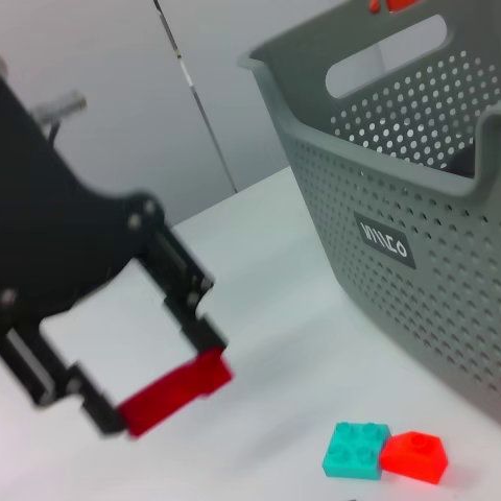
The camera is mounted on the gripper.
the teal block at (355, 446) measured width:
2.9 centimetres
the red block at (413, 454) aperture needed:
2.2 centimetres
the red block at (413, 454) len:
3.2 centimetres
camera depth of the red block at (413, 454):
32.7 centimetres
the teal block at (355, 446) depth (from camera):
35.0 centimetres
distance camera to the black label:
33.3 centimetres
